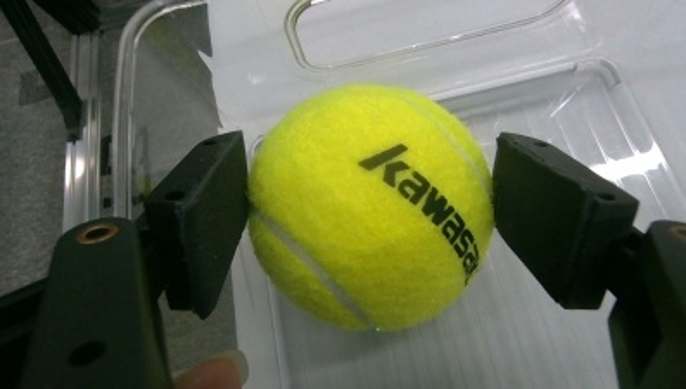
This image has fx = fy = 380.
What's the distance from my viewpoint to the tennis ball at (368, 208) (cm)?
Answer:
The tennis ball at (368, 208) sits about 6.8cm away.
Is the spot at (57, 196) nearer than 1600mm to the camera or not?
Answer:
Yes
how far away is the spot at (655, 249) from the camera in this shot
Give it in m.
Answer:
It's about 0.062m away.
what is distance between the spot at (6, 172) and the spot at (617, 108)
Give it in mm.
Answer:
Around 1285mm.
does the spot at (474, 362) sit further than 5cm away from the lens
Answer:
Yes
